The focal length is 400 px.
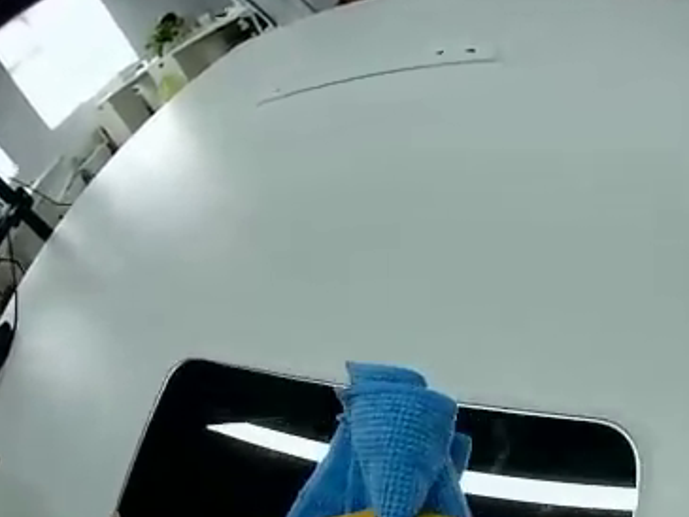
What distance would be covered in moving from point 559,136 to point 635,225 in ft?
0.299

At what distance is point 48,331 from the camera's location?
1.133ft

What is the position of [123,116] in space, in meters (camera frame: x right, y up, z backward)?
(-2.419, 1.682, -3.717)

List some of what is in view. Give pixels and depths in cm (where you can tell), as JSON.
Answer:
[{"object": "blue cloth", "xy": [391, 450], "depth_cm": 9.3}, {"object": "mirror", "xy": [219, 463]}]

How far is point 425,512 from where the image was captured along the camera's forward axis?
0.280 feet

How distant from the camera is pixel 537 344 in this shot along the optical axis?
14.1 cm

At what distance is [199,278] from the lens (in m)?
0.262

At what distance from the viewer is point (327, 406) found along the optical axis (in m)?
0.155

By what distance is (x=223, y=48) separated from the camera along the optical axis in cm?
352.1

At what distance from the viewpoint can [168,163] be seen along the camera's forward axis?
1.562ft

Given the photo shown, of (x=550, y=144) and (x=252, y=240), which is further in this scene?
(x=252, y=240)

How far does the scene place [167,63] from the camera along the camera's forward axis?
10.594 feet

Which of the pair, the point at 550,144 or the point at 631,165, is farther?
the point at 550,144

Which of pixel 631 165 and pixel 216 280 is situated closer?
pixel 631 165

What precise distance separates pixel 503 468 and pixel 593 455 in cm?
3.2

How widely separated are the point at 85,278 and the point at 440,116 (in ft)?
1.255

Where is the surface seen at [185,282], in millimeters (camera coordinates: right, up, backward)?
(-113, -13, -267)

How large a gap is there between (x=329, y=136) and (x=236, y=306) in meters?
0.175
